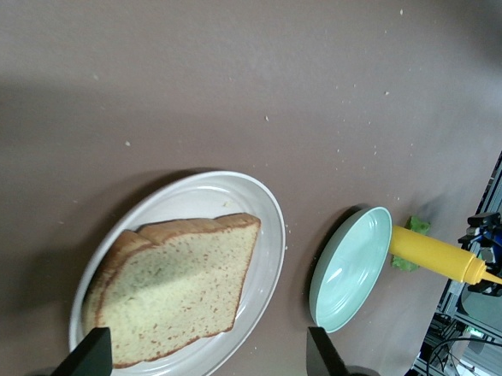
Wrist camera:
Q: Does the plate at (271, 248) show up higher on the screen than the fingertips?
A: Yes
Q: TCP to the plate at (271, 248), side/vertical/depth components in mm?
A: Right: 50 mm, up: 9 mm and forward: 165 mm
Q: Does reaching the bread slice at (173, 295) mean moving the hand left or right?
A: Left
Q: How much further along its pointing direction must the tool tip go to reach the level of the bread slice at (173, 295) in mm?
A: 88 mm
